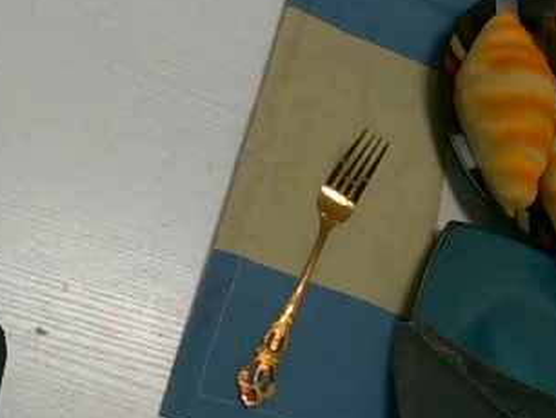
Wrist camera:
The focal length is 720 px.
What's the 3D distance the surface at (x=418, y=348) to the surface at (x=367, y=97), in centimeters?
41.5 cm
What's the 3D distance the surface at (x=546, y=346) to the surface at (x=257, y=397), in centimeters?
21.5 cm
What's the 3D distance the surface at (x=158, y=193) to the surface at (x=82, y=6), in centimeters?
13.9 cm
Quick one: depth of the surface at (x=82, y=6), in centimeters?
47.7 cm
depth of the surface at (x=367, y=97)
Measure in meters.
0.534 m
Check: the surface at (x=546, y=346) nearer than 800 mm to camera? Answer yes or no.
Yes
